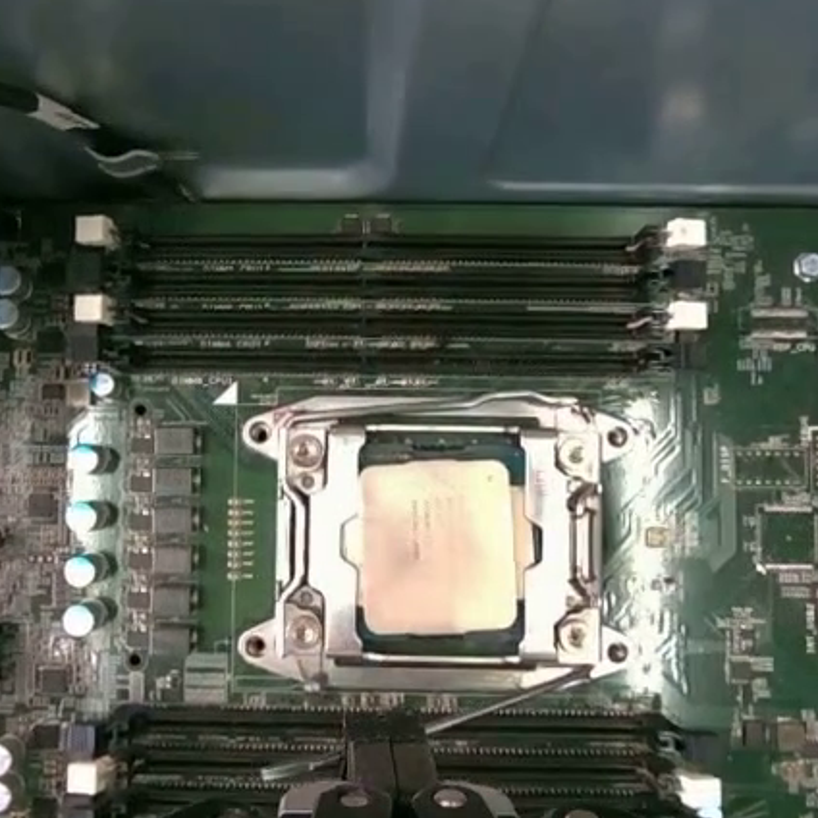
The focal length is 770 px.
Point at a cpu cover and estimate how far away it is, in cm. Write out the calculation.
Pixel: (560, 556)
Endpoints: (276, 541), (600, 541)
Size in the image = 600 - 276 = 324 px
True size ≈ 8.3 cm
Depth = focal length × true size / size in the image = 770 × 8.3 / 324 = 19.7 cm
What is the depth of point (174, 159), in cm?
19.1
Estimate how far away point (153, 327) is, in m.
0.201
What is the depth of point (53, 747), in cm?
19.9
